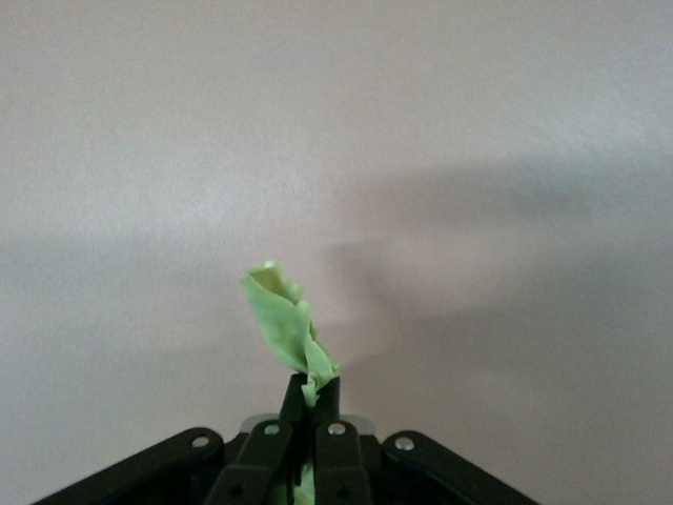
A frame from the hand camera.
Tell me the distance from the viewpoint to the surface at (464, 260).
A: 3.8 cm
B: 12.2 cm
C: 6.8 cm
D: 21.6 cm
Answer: D
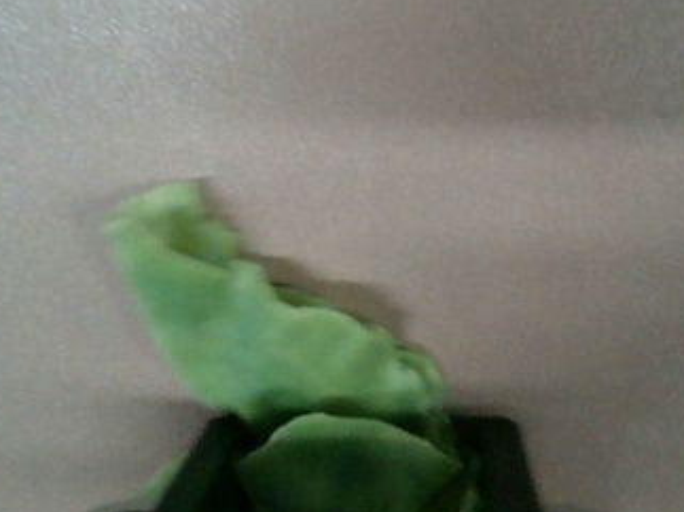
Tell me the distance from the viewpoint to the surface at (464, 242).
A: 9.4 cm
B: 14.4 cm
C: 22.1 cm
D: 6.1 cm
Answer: B
